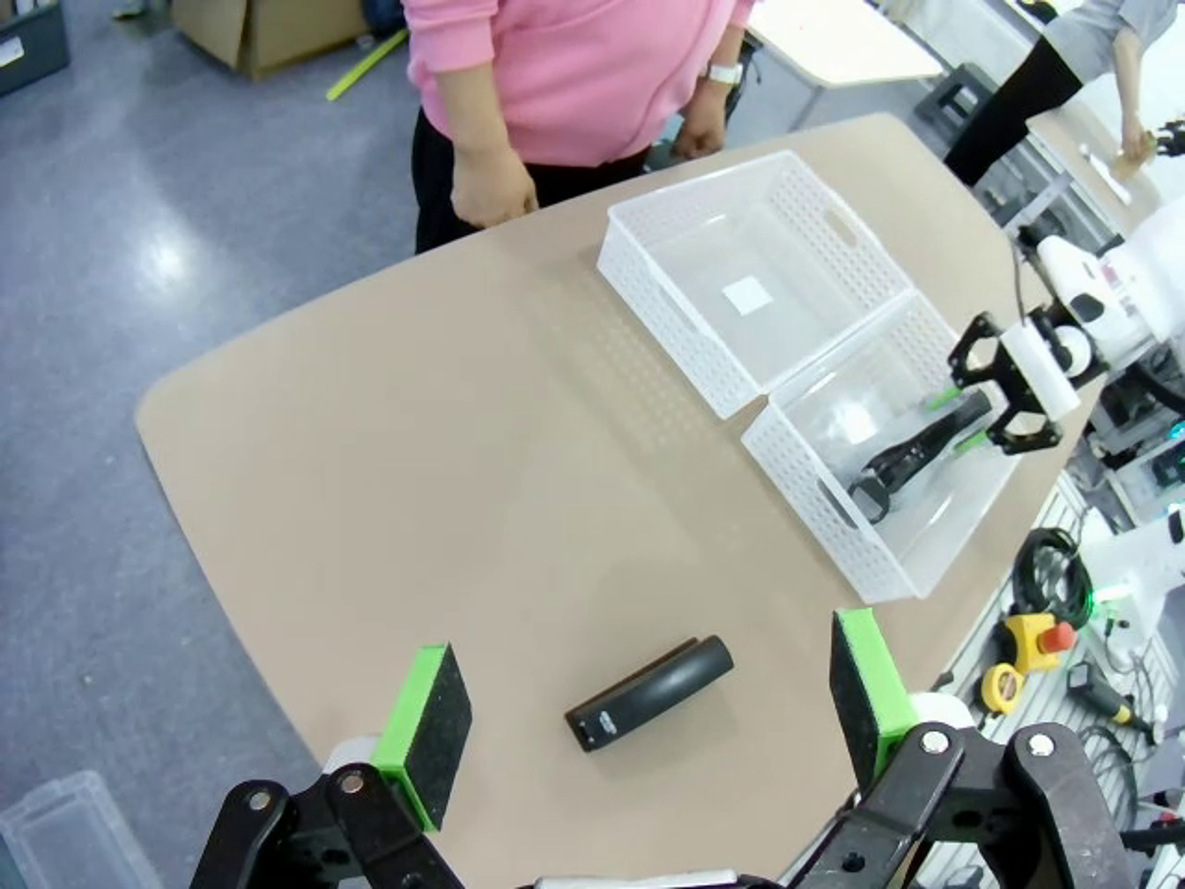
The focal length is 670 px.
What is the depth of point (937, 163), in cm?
98.2
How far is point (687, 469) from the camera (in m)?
0.567
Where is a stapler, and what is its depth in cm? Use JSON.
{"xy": [648, 691], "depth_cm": 43.7}
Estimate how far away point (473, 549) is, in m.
0.483
